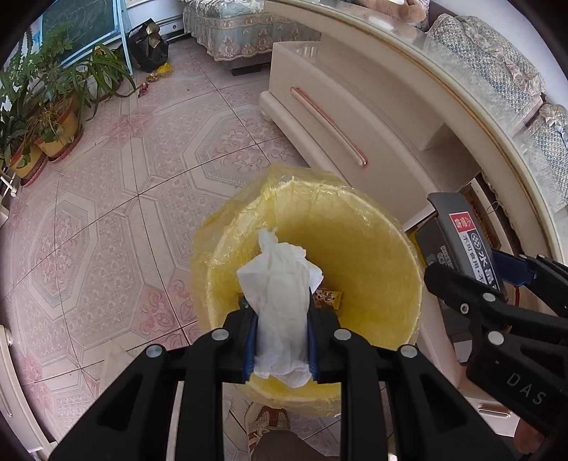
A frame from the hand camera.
3D distance between the point at (241, 332) and the point at (146, 167):
71.1 centimetres
the point at (241, 332) camera distance:
8.2 centimetres
camera range to the point at (146, 167):
58.5 centimetres
the point at (365, 343) observed depth:
7.1 centimetres
